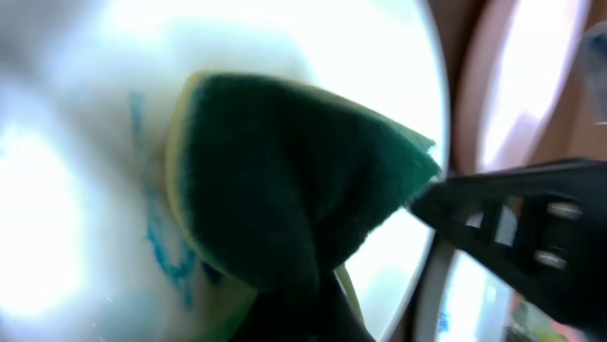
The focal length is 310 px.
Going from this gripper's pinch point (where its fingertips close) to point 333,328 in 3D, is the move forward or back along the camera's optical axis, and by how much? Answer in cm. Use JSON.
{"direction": "back", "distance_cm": 3.7}

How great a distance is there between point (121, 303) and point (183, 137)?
0.049 m

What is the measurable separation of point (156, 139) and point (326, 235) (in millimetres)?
55

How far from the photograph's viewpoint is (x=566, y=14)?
24.9 cm

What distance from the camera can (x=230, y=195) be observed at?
0.086m

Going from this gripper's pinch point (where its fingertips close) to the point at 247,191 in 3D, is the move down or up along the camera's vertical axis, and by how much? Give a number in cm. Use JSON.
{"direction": "up", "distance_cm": 2.8}

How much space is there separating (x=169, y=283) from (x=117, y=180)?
1.37 inches

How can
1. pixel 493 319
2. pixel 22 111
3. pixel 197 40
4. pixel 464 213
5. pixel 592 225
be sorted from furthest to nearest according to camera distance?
pixel 493 319
pixel 464 213
pixel 592 225
pixel 197 40
pixel 22 111

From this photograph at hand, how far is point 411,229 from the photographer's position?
0.602ft

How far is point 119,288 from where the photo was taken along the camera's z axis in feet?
0.273

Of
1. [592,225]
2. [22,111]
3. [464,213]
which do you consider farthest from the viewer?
[464,213]

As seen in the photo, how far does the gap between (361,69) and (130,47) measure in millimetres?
91

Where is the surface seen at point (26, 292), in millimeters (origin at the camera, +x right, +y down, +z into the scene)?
(-64, 28, 70)

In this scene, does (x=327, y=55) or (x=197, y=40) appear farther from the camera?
(x=327, y=55)

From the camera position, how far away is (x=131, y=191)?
82 mm

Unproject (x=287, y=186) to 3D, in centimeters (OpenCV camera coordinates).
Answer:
(-0.5, 0.4, 8.8)

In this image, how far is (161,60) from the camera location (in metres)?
0.081

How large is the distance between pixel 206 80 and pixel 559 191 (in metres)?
0.138

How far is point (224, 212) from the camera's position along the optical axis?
8.6 cm

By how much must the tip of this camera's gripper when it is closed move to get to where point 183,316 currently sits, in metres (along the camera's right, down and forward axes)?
(-0.037, 0.012, 0.001)

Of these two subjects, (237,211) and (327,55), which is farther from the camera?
(327,55)

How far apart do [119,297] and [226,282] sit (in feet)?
0.099

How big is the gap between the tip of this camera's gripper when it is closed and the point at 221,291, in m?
0.027

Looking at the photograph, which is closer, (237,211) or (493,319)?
(237,211)

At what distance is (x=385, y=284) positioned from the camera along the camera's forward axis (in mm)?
177

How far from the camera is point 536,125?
0.949 ft

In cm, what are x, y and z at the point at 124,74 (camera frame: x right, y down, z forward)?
(-4.5, -2.4, 7.6)
